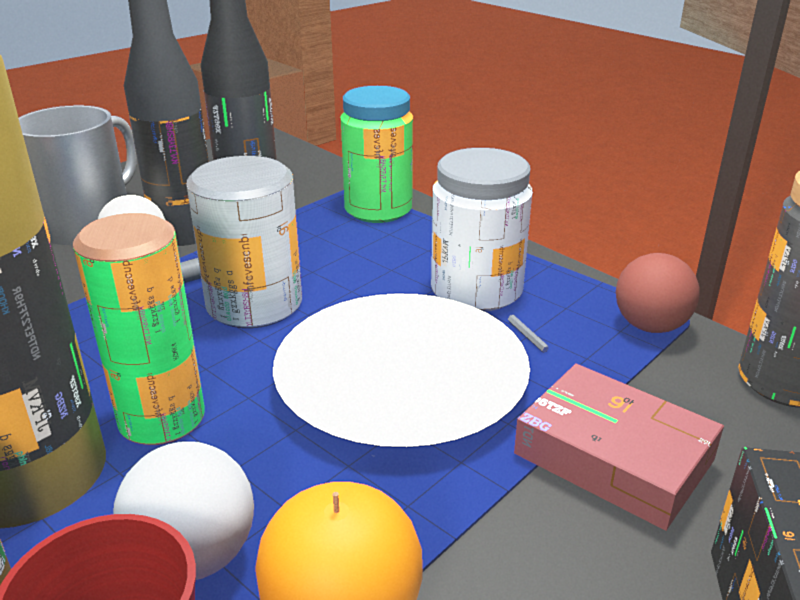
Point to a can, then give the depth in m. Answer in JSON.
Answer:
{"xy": [141, 325], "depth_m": 0.430}

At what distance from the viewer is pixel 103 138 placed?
683 millimetres

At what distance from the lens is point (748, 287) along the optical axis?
2408 mm

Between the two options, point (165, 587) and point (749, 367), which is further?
point (749, 367)

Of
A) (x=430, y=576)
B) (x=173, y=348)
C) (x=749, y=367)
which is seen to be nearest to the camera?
(x=430, y=576)

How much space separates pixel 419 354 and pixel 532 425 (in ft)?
0.402

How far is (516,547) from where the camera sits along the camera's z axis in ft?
1.359

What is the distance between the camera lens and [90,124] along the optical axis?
2.391ft

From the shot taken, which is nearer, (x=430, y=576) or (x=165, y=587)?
(x=165, y=587)

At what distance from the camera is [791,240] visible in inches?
18.31

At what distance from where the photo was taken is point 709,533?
422mm

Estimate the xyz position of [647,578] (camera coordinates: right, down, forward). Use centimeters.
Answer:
(12.5, 14.0, 39.7)

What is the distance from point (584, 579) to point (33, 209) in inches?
12.79

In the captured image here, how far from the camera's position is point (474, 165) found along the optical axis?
571mm

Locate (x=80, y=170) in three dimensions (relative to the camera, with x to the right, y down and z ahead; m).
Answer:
(-0.274, -0.111, 0.676)

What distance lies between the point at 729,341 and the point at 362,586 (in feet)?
1.215

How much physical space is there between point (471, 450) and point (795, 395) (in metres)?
0.212

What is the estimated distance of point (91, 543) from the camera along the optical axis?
0.329m
